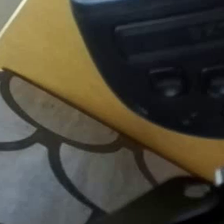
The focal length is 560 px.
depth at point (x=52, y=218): 16.1 cm
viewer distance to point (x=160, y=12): 15.5 cm
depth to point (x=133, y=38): 16.1 cm
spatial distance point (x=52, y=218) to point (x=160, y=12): 6.5 cm
